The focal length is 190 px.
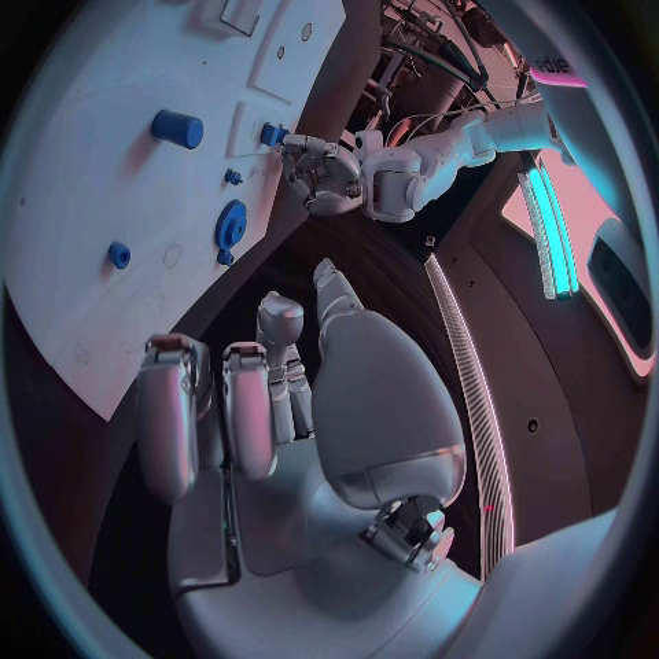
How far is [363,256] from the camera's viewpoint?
1644mm

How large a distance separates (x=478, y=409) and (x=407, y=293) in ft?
3.89

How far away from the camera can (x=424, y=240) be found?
2.89 metres

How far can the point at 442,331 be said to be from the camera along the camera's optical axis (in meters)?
1.96

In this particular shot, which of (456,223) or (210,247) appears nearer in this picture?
(210,247)

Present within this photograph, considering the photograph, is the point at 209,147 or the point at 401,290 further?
the point at 401,290

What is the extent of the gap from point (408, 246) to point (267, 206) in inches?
126.93

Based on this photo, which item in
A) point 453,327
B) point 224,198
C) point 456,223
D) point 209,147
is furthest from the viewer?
point 456,223

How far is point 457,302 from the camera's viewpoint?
6.965 feet

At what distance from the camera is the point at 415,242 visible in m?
2.93

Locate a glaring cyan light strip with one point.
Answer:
[552,221]

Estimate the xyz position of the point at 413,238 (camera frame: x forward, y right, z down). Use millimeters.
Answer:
(2894, 1571, -1282)

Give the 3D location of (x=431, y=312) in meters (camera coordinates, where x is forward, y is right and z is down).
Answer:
(2.021, 1.296, -0.162)

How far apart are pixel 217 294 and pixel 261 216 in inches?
6.19

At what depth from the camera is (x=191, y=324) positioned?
25.5 cm

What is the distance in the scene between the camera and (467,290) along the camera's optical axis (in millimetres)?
2011

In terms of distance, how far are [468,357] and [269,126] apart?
7.475 feet

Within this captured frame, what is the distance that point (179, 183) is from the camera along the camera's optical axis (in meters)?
0.12
